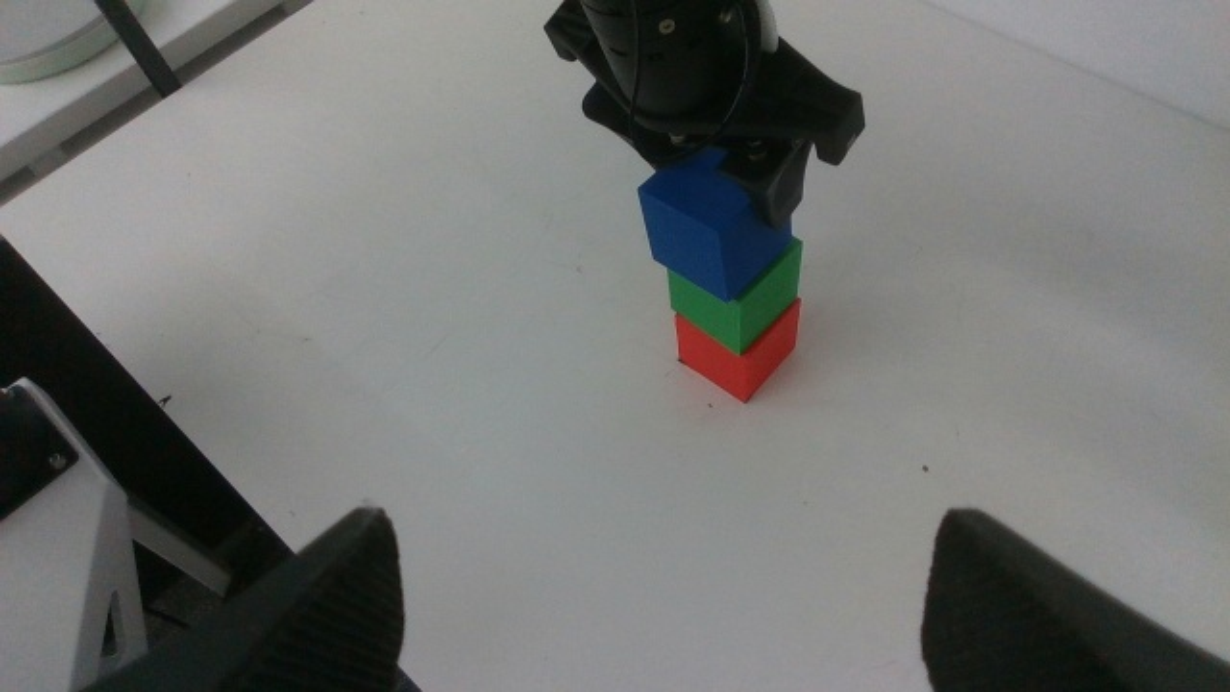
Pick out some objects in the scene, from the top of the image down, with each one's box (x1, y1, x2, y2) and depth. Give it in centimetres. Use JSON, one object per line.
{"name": "green cube", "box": [669, 238, 801, 354], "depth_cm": 43.8}
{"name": "red cube", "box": [675, 298, 801, 402], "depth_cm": 47.8}

